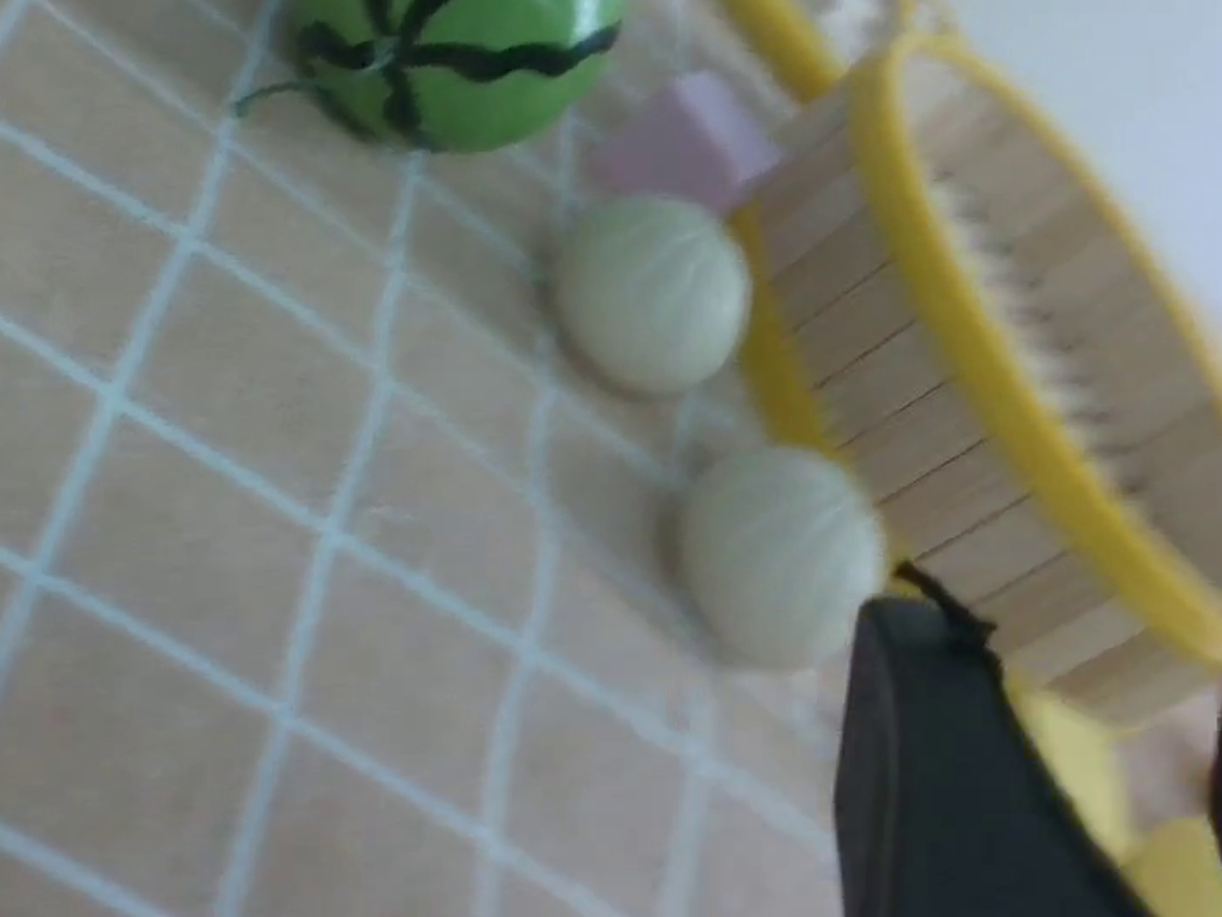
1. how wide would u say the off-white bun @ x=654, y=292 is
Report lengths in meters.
0.046 meters
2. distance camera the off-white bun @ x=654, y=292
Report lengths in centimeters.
35.9 centimeters
